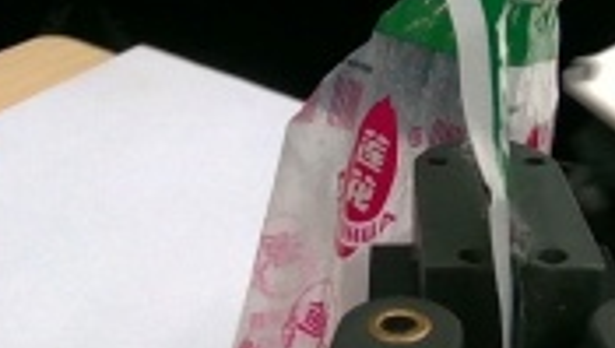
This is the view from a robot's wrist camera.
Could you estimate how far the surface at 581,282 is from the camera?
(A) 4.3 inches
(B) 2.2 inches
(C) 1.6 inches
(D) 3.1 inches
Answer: (D) 3.1 inches
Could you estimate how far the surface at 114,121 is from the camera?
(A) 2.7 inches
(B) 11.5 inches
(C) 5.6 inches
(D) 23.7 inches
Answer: (D) 23.7 inches
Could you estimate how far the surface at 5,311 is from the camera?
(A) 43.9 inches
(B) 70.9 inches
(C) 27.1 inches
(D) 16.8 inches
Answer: (D) 16.8 inches
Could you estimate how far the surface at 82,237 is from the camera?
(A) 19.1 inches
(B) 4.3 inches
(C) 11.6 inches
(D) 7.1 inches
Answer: (A) 19.1 inches
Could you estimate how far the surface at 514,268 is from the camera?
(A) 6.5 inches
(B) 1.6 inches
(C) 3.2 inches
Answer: (C) 3.2 inches
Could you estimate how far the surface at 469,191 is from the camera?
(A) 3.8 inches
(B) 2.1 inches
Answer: (A) 3.8 inches
